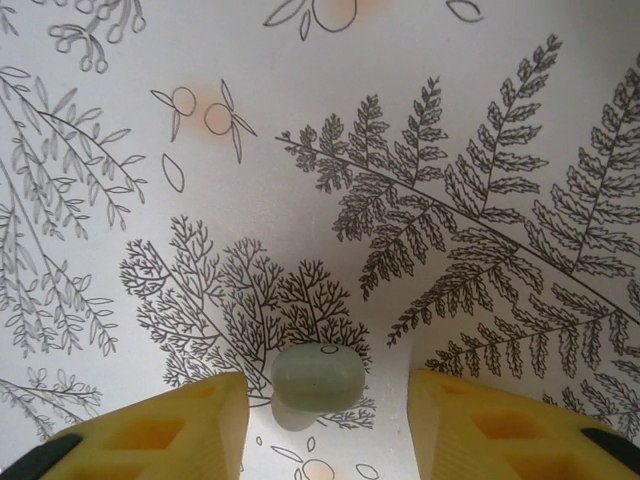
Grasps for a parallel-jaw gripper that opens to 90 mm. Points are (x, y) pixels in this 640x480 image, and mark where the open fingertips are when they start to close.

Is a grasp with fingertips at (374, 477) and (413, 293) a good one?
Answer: No

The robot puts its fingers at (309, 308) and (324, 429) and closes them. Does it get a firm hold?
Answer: Yes

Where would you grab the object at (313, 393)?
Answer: [[315, 303], [323, 434]]

